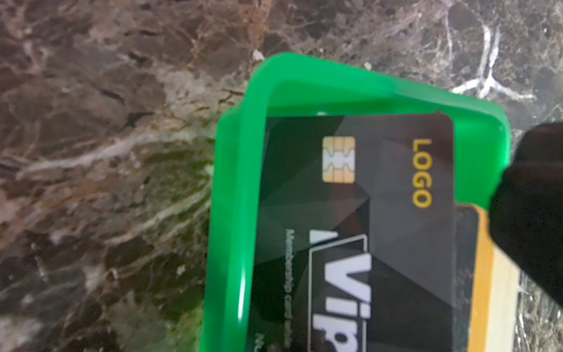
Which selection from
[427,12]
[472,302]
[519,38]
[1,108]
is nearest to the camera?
[1,108]

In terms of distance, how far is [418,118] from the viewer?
0.090m

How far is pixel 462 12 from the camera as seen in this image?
0.544 feet

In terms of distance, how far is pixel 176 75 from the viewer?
0.106m

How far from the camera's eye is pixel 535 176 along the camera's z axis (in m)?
0.066

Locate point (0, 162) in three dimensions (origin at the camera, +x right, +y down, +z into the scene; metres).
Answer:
(-0.064, -0.003, 0.089)

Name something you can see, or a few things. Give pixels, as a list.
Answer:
- green tray (231,229)

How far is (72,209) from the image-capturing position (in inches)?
3.85

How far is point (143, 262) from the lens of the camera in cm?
10.8

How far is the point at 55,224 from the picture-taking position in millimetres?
96

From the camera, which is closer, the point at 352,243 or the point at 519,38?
the point at 352,243

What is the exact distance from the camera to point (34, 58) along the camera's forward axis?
0.090 m

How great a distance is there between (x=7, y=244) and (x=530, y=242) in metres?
0.111

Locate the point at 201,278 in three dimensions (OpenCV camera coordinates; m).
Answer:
(-0.024, 0.028, 0.117)

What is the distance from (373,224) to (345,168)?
0.015 metres
